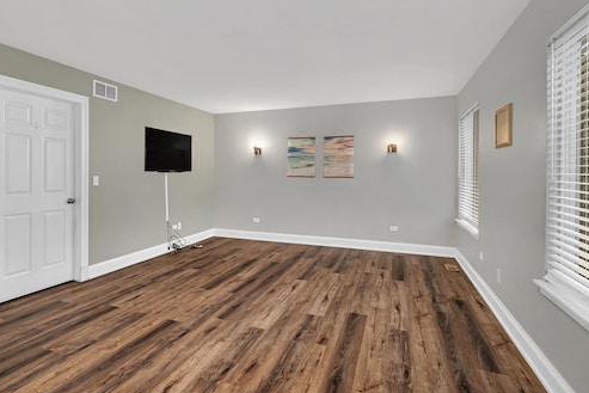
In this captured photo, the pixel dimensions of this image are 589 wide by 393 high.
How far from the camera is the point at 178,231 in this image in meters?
5.28

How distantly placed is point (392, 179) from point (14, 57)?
16.9ft

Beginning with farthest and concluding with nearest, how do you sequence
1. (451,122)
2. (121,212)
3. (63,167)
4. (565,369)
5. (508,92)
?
(451,122)
(121,212)
(63,167)
(508,92)
(565,369)

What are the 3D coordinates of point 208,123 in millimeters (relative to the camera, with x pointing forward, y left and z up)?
(6007, 1742, 1474)

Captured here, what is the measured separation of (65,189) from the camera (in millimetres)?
3505

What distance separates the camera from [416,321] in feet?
9.55

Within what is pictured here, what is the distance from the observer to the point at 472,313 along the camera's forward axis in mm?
3073

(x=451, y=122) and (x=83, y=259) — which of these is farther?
(x=451, y=122)

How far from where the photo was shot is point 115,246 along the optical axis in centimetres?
407

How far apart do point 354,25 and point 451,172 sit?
11.0 ft

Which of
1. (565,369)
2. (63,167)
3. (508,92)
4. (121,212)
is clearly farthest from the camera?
(121,212)

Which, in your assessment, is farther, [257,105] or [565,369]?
[257,105]

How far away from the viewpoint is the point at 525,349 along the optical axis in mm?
2368

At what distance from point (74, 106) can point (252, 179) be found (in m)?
3.20

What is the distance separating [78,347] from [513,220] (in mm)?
3524

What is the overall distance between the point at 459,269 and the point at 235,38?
160 inches

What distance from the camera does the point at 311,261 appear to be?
4.74 m

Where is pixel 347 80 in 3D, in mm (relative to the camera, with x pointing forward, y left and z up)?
(4008, -680, 1537)

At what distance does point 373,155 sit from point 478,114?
184cm

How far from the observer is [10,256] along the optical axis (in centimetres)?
301

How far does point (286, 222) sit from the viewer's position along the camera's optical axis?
19.3 ft

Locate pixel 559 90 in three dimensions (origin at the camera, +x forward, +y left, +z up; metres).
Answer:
(1.91, -1.58, 0.65)

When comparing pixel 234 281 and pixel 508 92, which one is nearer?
pixel 508 92
